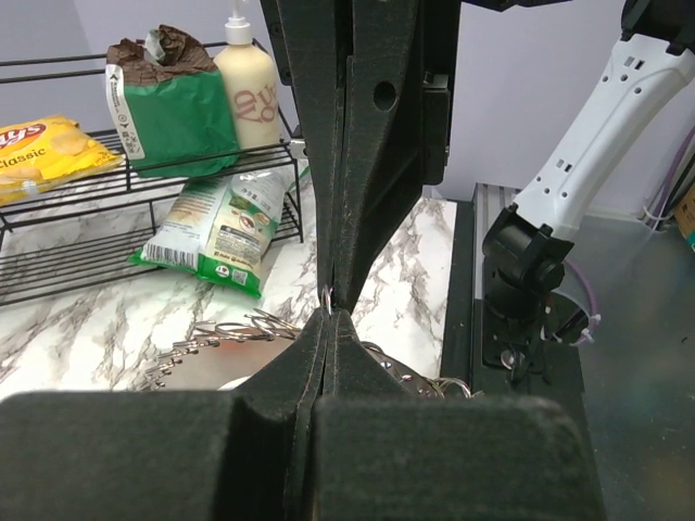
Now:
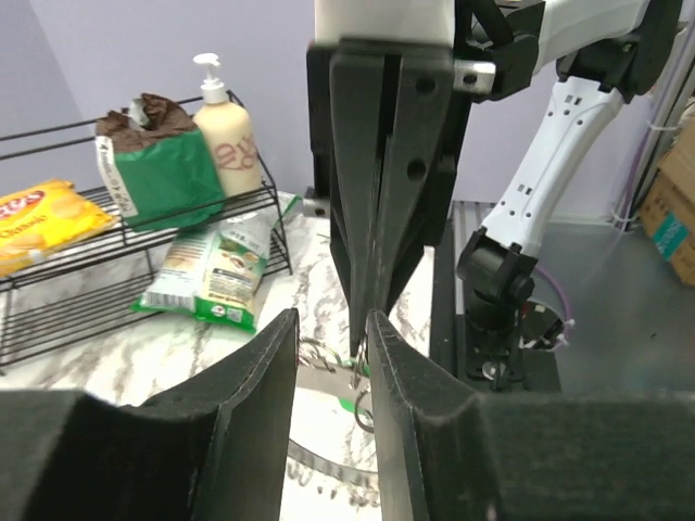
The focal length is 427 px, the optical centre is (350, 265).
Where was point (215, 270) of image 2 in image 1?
[223, 228]
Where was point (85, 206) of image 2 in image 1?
[88, 144]
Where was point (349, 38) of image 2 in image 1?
out of view
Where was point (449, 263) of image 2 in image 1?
[468, 247]
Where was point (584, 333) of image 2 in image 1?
[609, 330]
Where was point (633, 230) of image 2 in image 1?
[665, 230]
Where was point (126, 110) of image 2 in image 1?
[142, 41]
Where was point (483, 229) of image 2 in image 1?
[514, 206]
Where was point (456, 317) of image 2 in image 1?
[474, 301]
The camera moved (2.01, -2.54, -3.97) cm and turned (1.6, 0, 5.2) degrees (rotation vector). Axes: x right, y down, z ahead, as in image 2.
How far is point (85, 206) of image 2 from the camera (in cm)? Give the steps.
In image 1: (88, 144)
Lens distortion: small
Without the rotation = (88, 144) rotated by (-1.6, 0, -5.2) degrees = (80, 181)
Parallax in y = 181 - 206 = -25 px
Pixels from centre = 181 - 265 = -84 px
Depth = (focal length · move down - pixels from centre · move ahead) / parallax = (427 · (-2.54) - (-84) · (-3.97)) / (-25) = (-1084.58 - 333.48) / (-25) = -1418.06 / (-25) = 56.7 cm
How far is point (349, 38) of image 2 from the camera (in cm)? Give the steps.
In image 1: out of view, so can't triangulate
Depth by eye ≈ 17.0 cm
